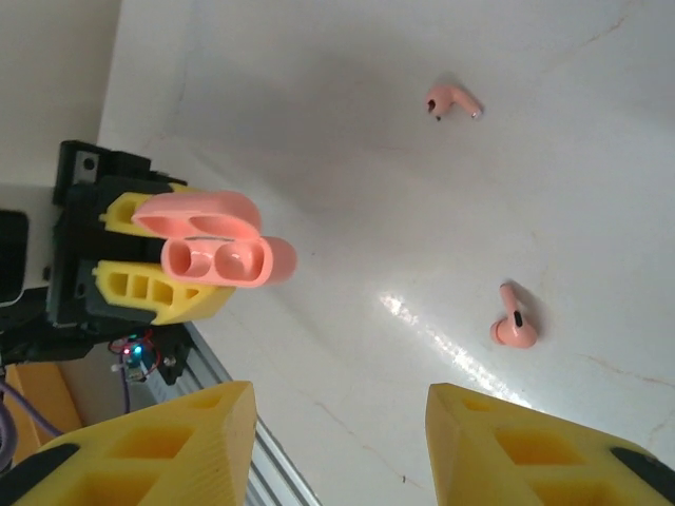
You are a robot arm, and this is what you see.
**How far forward of the tool tip is the earbud near column 512, row 331, along the tool axis? I need it in m.**
I'd say 0.095 m.

**Is the earbud near column 512, row 331 leftwards compared to the claw?**
No

